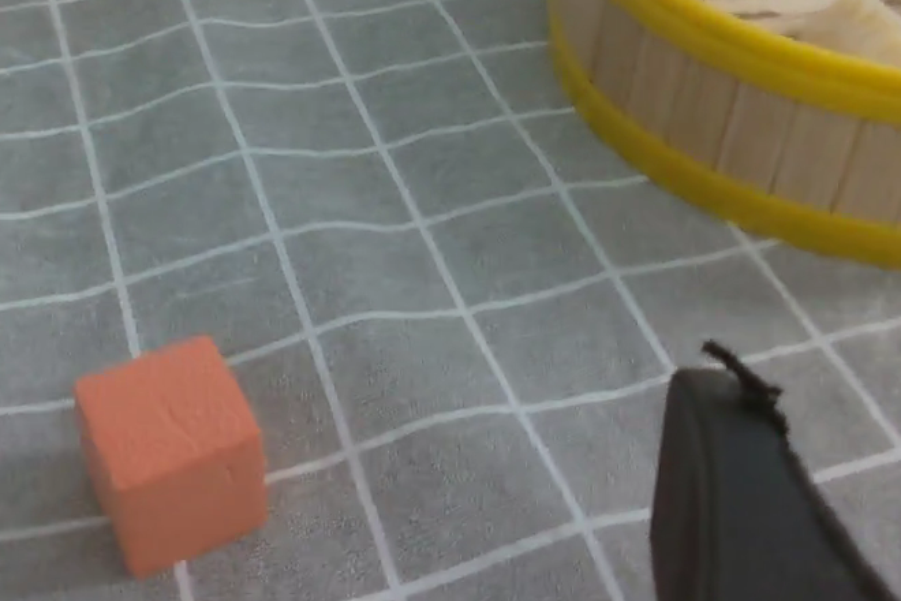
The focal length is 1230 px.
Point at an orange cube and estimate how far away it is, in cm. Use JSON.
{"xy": [169, 452], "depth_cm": 27.6}
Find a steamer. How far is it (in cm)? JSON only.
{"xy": [873, 148], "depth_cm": 35.4}
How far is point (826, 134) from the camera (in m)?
0.358
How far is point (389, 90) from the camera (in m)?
0.439
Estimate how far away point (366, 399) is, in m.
0.331
